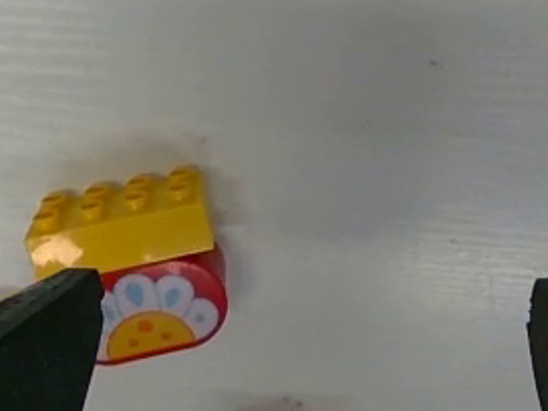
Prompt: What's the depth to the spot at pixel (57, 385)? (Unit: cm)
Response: Approx. 13.2 cm

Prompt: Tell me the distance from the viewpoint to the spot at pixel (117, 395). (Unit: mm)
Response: Approx. 346 mm

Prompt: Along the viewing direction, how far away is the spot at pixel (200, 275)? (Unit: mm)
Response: Approx. 295 mm

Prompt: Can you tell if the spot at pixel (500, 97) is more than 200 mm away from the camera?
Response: Yes

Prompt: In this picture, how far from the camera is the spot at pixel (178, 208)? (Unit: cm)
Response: Approx. 28.5 cm

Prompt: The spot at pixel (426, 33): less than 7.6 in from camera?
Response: No

